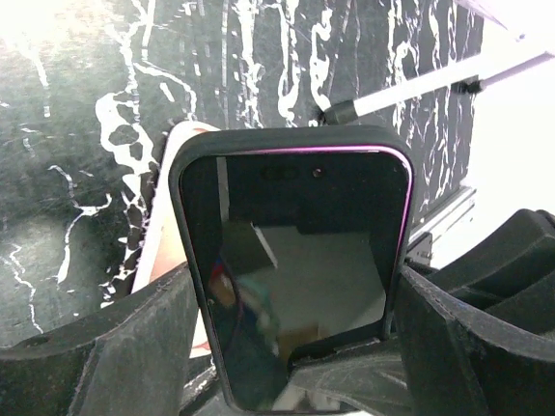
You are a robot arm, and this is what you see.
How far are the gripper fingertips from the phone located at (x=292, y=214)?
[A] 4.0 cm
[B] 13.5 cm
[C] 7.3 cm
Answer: A
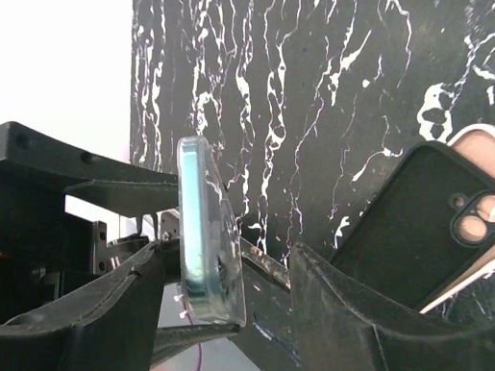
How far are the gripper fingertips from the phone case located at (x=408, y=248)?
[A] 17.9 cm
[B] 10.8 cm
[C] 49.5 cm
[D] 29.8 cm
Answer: A
